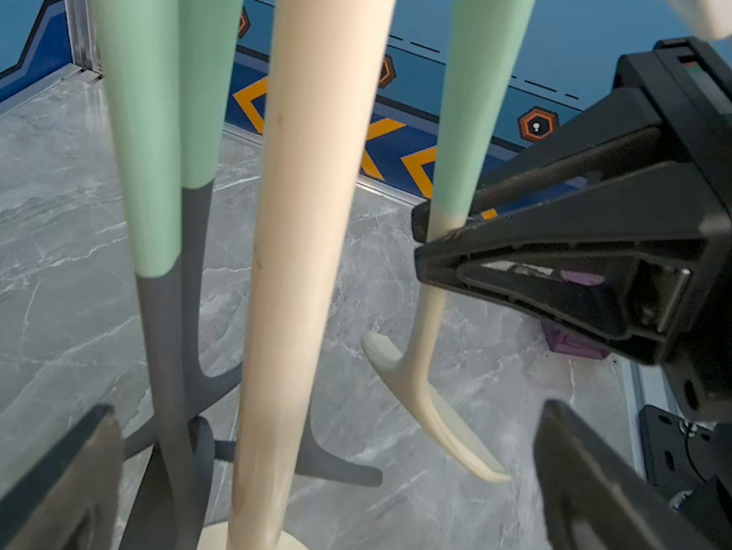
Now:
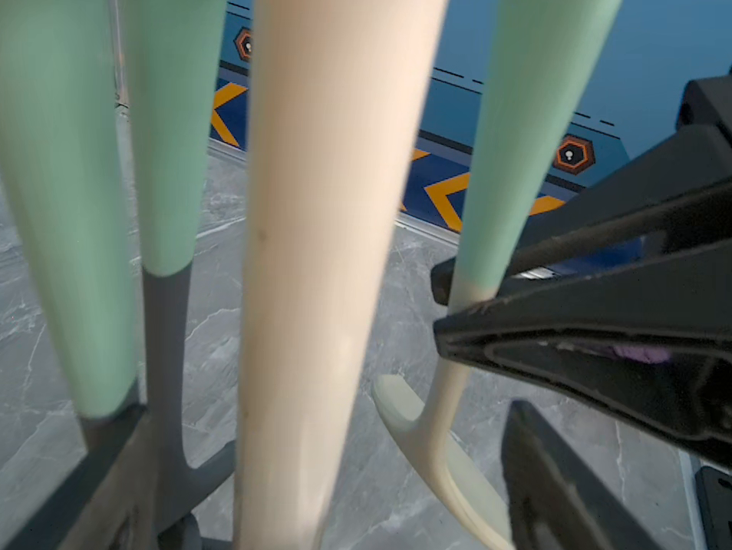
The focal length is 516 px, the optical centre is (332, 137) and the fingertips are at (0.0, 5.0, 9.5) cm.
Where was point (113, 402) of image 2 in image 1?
[166, 266]
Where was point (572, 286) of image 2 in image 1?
[527, 211]
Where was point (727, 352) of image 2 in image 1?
[643, 252]
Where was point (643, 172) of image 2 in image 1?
[585, 124]
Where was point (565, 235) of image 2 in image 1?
[521, 175]
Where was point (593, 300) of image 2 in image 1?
[543, 221]
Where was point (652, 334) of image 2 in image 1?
[588, 242]
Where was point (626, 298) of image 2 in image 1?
[569, 216]
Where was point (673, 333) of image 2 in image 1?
[604, 239]
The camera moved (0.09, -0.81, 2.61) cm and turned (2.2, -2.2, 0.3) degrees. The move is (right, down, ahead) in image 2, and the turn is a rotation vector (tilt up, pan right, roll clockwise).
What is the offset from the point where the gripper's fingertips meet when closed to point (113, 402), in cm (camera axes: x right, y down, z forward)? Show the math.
Same point in image 1: (166, 266)
Lens distortion: small
Corrected for the turn = (166, 266) rotated by (-2.2, 2.2, -0.3) degrees = (187, 286)
Shift in y = 286 − 402 = -116 px
Pixels from centre = 286 − 137 = 149 px
Depth = (focal length × move down − pixels from centre × move ahead) ÷ shift = (516 × (-0.81) − 149 × 2.61) ÷ (-116) = (-417.96 − 388.89) ÷ (-116) = -806.85 ÷ (-116) = 7.0 cm
Right of the camera ≈ -3.0 cm
Down from the camera ≈ 3.3 cm
Offset = (right, down, depth) − fingertips = (-3.0, 3.3, 7.0) − (0.0, 5.0, 9.5) = (-3.0, -1.7, -2.5) cm
Would closing now pinch that exact spot? no
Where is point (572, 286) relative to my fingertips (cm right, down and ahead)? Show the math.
Same point in image 1: (527, 211)
Lens distortion: small
Corrected for the turn = (527, 211) rotated by (-2.2, 2.2, -0.3) degrees = (552, 232)
Shift in y = 232 − 286 = -54 px
Pixels from centre = 232 − 137 = 95 px
Depth = (focal length × move down − pixels from centre × move ahead) ÷ shift = (516 × (-0.81) − 95 × 2.61) ÷ (-54) = (-417.96 − 247.95) ÷ (-54) = -665.91 ÷ (-54) = 12.3 cm
Right of the camera ≈ 5.8 cm
Down from the camera ≈ 3.3 cm
Offset = (right, down, depth) − fingertips = (5.8, 3.3, 12.3) − (0.0, 5.0, 9.5) = (5.8, -1.7, 2.8) cm
Would closing now pinch that exact spot? no
